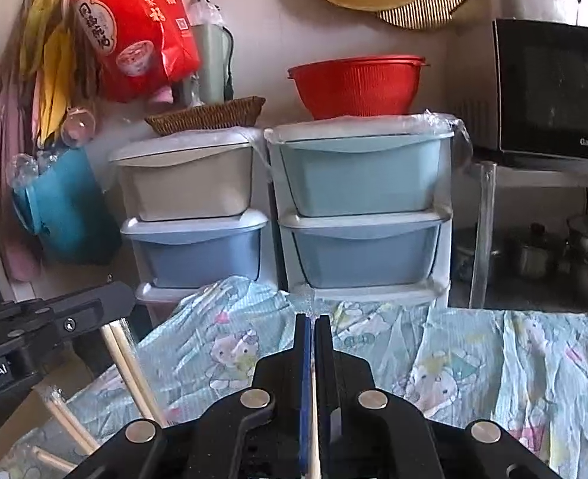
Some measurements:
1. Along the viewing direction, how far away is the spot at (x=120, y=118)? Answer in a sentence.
Seen from the camera, the spot at (x=120, y=118) lies at a depth of 97.1 centimeters.
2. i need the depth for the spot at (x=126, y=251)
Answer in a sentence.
Along the camera's viewing axis, the spot at (x=126, y=251) is 113.2 centimeters out.
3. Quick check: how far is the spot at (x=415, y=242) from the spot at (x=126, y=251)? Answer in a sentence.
The estimated distance from the spot at (x=126, y=251) to the spot at (x=415, y=242) is 91.6 centimeters.
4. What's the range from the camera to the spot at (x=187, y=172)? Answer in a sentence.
The camera sees the spot at (x=187, y=172) at a depth of 69.4 centimeters.
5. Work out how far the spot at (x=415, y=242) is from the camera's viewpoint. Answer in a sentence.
From where the picture was taken, the spot at (x=415, y=242) is about 67.9 centimeters away.
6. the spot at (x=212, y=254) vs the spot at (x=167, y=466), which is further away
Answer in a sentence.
Out of the spot at (x=212, y=254) and the spot at (x=167, y=466), the one further from the camera is the spot at (x=212, y=254).
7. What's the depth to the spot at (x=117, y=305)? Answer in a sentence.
Along the camera's viewing axis, the spot at (x=117, y=305) is 15.4 centimeters out.
